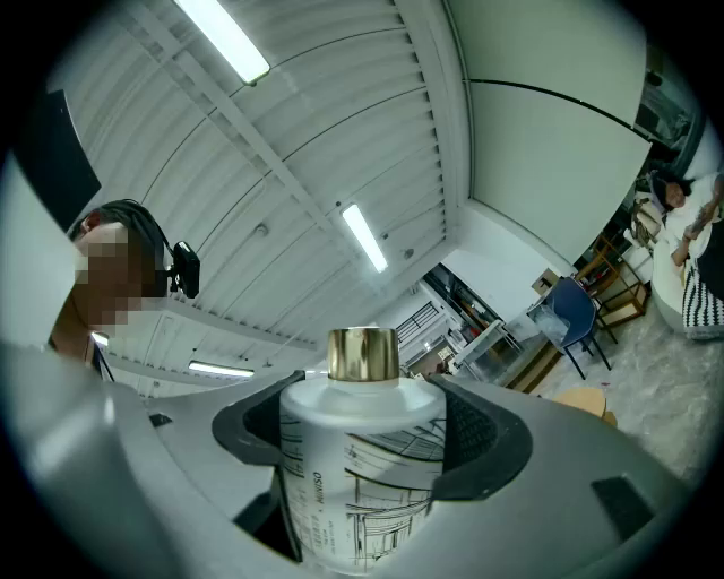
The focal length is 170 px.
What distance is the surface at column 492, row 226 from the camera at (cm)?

213.1 centimeters

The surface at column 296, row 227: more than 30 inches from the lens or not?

yes

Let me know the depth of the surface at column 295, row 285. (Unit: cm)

225.6 centimeters

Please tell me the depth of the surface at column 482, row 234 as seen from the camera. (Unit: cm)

245.0 centimeters

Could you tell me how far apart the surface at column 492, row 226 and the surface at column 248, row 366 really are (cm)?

508.3 centimeters

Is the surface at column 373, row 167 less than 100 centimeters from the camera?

no

